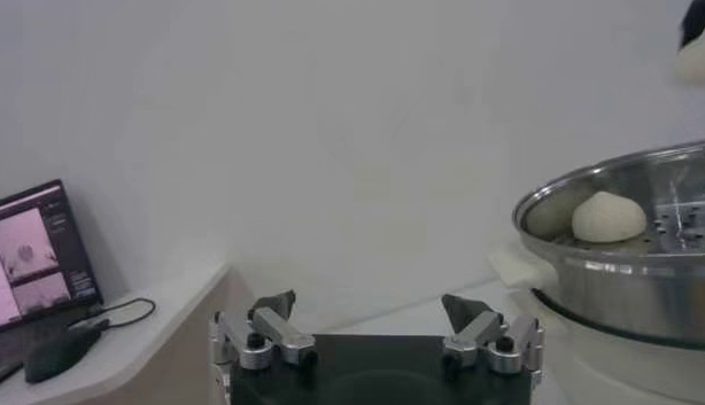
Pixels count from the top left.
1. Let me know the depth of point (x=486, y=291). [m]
0.693 m.
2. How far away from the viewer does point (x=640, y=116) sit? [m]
0.652 m.
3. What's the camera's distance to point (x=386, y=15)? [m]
0.647 m.
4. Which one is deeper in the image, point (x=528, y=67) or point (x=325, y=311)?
Point (x=325, y=311).
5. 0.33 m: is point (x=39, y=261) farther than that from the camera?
Yes.
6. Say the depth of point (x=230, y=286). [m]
0.758 m.
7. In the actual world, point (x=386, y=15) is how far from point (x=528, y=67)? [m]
0.262 m.
